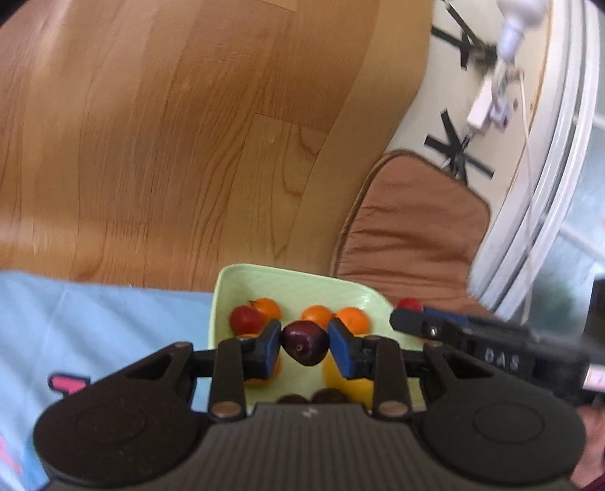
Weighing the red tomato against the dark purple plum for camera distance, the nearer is the dark purple plum.
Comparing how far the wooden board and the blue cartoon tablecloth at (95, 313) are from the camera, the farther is the wooden board.
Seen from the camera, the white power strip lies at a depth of 0.33 m.
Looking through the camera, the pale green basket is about 0.29 m away.
